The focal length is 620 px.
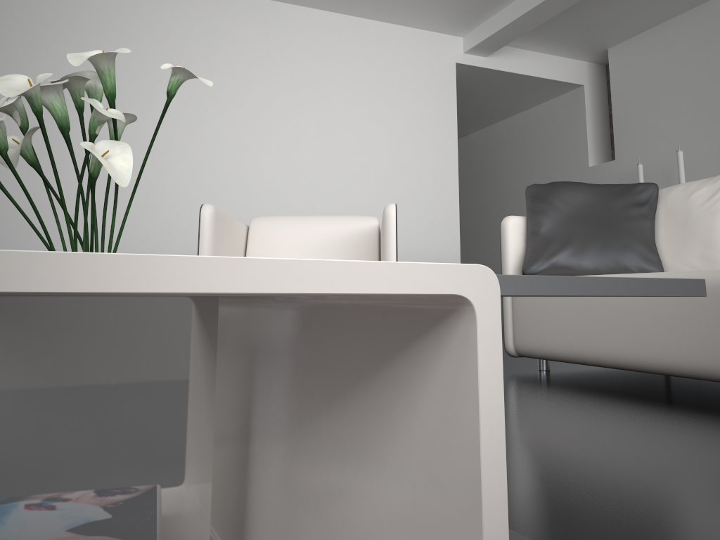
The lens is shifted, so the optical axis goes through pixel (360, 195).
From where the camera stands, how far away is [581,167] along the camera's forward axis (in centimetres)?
574

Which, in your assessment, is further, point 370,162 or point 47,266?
point 370,162

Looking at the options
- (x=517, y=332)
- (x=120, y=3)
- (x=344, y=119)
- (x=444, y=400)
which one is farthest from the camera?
(x=344, y=119)

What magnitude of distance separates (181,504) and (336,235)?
2.36 meters

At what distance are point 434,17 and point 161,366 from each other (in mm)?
4672

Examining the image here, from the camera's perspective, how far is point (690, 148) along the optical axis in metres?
4.70

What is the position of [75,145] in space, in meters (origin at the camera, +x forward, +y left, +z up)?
(3.95, 1.81, 0.32)

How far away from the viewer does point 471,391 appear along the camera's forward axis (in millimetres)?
314

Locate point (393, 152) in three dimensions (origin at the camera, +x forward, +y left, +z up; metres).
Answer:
(4.86, -0.26, 0.34)

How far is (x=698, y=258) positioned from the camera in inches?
93.5

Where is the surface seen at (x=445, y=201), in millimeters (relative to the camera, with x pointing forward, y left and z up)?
(4988, -688, -46)

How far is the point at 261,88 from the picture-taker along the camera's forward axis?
14.8ft

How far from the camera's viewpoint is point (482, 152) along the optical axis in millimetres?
7244

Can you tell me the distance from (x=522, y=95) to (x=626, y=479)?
212 inches

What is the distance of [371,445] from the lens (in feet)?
1.33

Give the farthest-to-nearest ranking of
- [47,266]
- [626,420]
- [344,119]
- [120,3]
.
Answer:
1. [344,119]
2. [120,3]
3. [626,420]
4. [47,266]

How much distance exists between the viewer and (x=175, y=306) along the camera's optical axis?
610mm

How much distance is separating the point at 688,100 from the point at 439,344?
16.8 feet

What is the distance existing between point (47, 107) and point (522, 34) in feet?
14.0

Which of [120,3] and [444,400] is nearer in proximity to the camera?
[444,400]

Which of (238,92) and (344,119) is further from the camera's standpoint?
(344,119)

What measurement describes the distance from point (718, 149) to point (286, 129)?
314 cm

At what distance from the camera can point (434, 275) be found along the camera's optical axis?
1.00 feet
